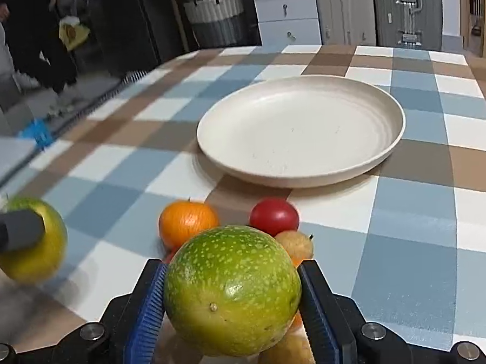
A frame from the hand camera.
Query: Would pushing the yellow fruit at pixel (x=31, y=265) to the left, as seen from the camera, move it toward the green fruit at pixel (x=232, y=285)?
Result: no
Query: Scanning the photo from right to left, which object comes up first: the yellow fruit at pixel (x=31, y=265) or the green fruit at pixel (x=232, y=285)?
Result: the green fruit
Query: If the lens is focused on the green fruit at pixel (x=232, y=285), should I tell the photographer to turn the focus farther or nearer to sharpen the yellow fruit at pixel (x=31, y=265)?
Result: farther
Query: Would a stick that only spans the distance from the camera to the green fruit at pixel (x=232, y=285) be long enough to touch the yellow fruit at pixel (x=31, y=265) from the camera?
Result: no
